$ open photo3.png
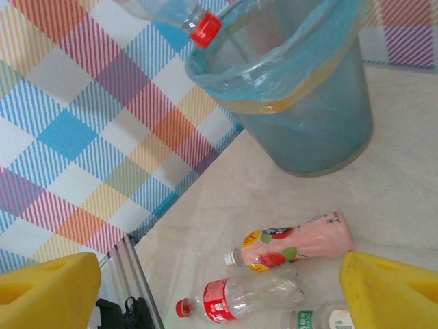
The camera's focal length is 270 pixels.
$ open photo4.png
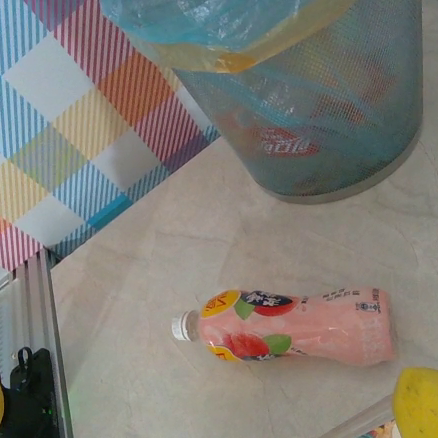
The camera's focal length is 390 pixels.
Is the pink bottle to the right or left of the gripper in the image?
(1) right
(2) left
(1) right
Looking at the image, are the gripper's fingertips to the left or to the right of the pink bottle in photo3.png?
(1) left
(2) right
(1) left
